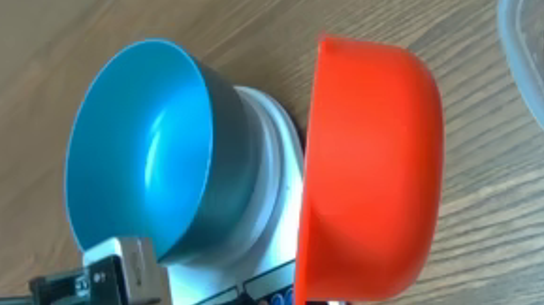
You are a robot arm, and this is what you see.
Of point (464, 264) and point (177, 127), point (464, 264) is lower.
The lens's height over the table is 14.1 in.
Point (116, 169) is 2.7 in above the table.
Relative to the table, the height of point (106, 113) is 3.5 in.
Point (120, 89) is 3.5 in above the table.
